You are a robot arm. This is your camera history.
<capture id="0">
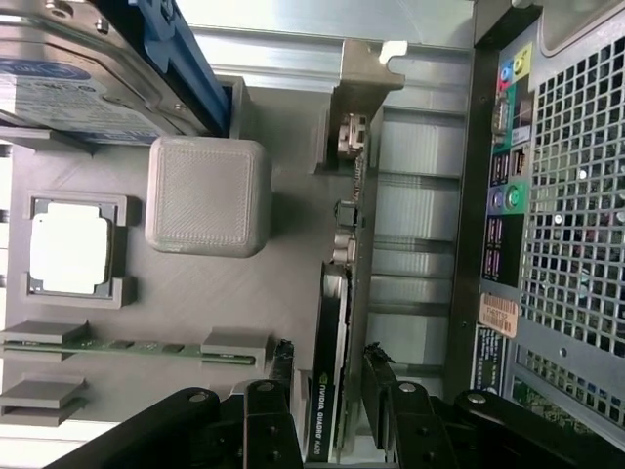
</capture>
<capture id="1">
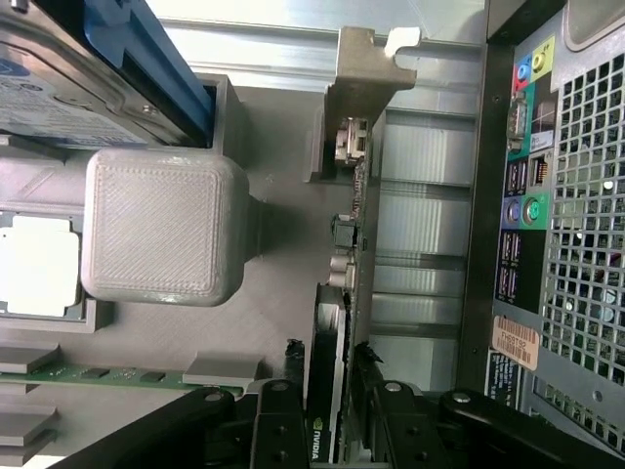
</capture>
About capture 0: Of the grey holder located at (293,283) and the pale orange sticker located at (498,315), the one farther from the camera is the grey holder.
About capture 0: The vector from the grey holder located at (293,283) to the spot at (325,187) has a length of 6.2 centimeters.
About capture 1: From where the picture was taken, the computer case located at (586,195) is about 14.4 centimeters away.
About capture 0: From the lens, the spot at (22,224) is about 22.5 centimeters away.
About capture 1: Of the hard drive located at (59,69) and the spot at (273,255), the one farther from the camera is the spot at (273,255).
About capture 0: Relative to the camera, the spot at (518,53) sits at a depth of 20.3 centimeters.
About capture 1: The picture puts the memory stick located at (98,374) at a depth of 19.2 centimeters.
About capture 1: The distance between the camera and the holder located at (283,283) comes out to 21.2 centimeters.
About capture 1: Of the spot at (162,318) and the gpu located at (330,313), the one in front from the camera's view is the gpu located at (330,313).
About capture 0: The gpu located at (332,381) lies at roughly 16.1 centimeters from the camera.
